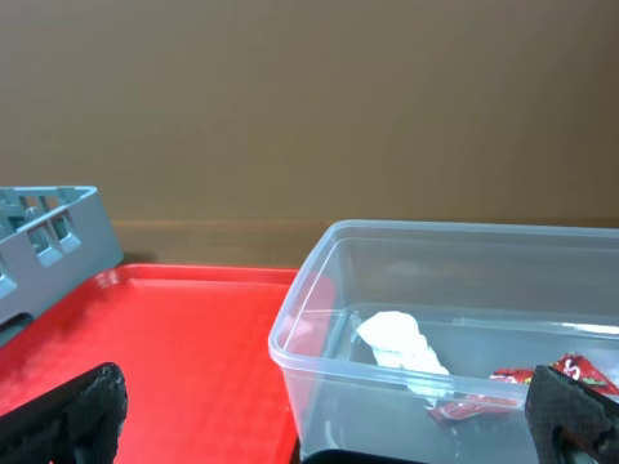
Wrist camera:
claw tip to the red tray at (173, 321) distance: 374 mm
claw tip to the white tissue at (388, 330) distance: 252 mm
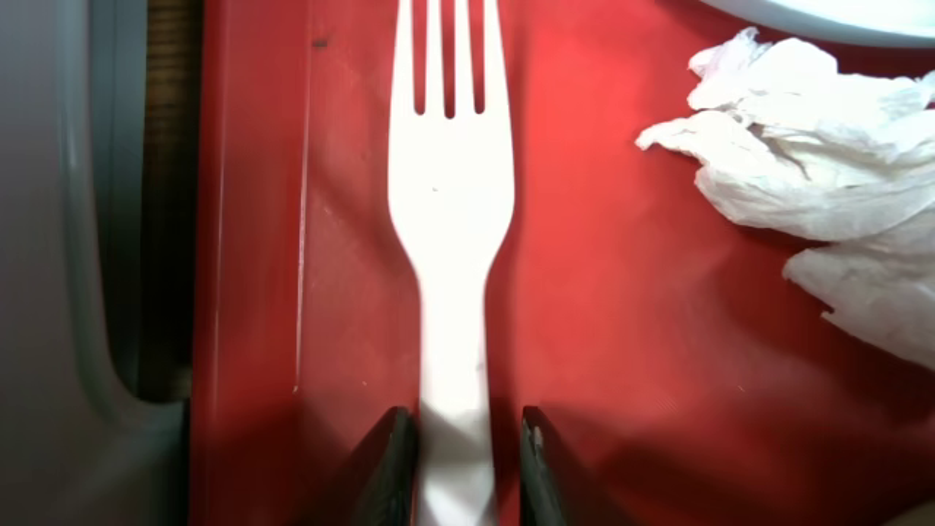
claw tip to the tissue at (810, 138) distance: 81 mm
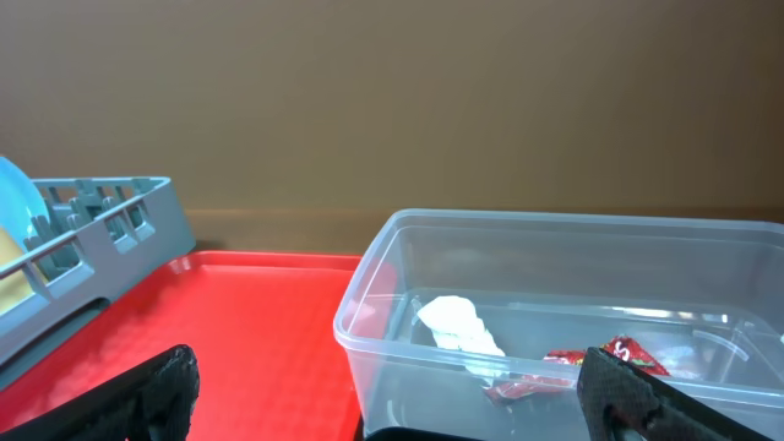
claw tip to the shiny red wrapper at (532, 385) distance: 147 mm
